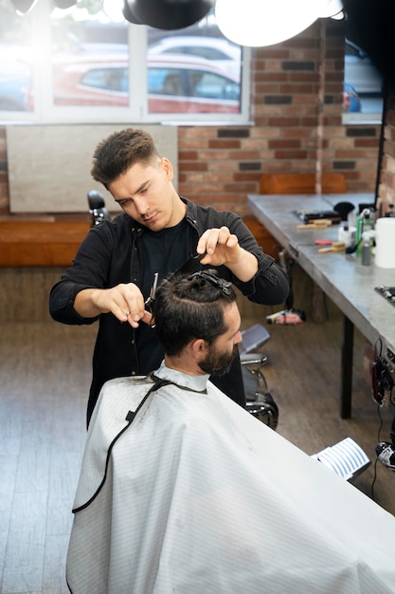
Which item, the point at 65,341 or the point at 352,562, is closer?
the point at 352,562

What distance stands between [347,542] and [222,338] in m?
0.53

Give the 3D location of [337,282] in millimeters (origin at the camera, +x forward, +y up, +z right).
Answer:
(3473, 59, 563)

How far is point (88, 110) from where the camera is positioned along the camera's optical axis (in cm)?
575

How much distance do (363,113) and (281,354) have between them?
140 cm

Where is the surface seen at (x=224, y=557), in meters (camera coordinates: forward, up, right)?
(1.87, -0.56, 0.06)

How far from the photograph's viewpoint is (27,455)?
371 cm

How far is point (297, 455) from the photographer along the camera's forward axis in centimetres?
216

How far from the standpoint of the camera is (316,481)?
82.7 inches

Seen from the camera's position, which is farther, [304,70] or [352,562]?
[304,70]

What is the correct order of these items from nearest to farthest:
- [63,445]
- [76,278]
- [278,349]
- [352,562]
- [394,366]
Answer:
1. [352,562]
2. [76,278]
3. [394,366]
4. [63,445]
5. [278,349]

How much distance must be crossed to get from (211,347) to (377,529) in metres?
0.58

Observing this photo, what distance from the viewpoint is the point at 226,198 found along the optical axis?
5875 mm

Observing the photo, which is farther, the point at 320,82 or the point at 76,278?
the point at 320,82

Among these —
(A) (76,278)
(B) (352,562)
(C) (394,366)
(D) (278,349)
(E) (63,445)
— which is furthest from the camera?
(D) (278,349)

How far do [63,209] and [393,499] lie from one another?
321 centimetres

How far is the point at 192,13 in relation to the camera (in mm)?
3104

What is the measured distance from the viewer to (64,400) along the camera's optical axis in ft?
14.2

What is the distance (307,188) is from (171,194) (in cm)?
364

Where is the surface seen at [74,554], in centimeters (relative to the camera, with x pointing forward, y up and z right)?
(206, -61, -29)

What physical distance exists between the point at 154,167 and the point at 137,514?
0.85 metres

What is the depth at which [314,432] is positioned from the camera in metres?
3.90

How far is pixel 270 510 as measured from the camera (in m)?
1.91
